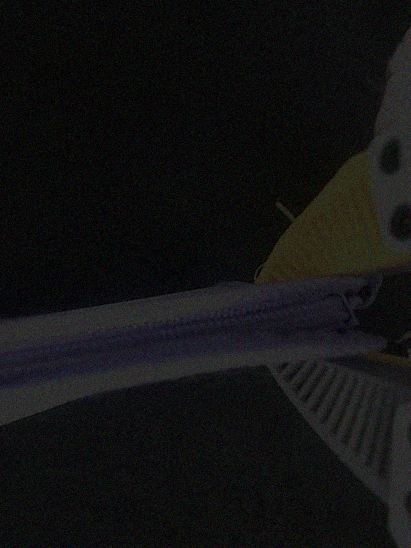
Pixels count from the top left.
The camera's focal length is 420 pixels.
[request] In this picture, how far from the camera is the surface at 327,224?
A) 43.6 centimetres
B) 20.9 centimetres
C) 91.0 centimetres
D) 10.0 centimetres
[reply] D) 10.0 centimetres
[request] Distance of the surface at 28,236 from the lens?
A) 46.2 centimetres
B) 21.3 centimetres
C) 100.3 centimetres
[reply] B) 21.3 centimetres
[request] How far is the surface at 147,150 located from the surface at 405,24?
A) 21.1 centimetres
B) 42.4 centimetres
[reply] A) 21.1 centimetres
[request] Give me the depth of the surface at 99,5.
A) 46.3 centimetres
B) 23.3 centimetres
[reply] B) 23.3 centimetres
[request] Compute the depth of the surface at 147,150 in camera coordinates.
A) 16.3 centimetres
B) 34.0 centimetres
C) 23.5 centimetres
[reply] C) 23.5 centimetres
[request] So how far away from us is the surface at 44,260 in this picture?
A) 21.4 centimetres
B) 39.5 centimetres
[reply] A) 21.4 centimetres
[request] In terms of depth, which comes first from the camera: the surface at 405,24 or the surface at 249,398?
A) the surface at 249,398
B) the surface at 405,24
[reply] A) the surface at 249,398
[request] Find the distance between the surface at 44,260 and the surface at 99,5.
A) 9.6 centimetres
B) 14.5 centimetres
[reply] B) 14.5 centimetres
